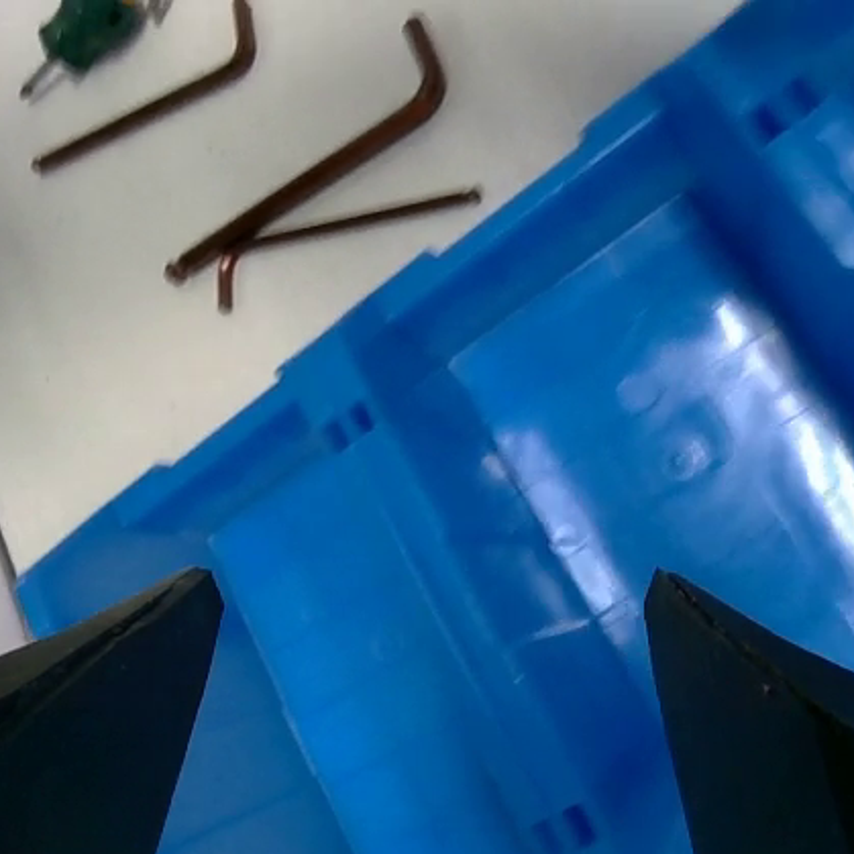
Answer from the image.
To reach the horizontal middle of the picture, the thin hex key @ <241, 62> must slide right.
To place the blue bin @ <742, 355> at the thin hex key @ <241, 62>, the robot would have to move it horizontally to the left in the image.
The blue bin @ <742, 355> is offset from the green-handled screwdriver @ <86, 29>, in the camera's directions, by 31.7 centimetres to the right, 20.3 centimetres down and 12.4 centimetres back.
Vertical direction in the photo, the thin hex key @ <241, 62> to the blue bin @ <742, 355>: down.
